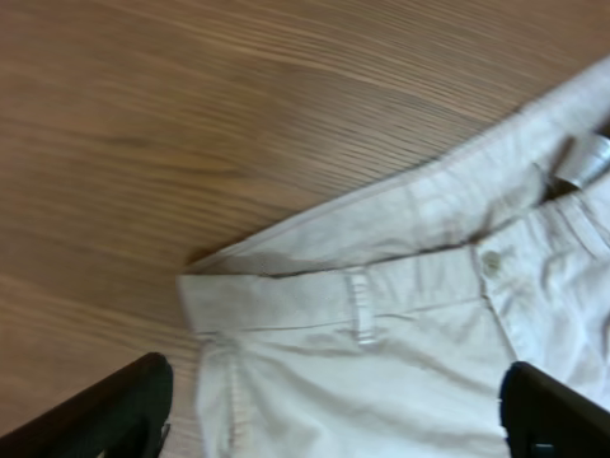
(1) If the button at pixel (492, 260) were slid straight up to the top edge of the photo, would it still be in the left half?
Solution: no
(2) From the camera's view, to which side is the gripper displaced from the button at pixel (492, 260), right or left?
Solution: left
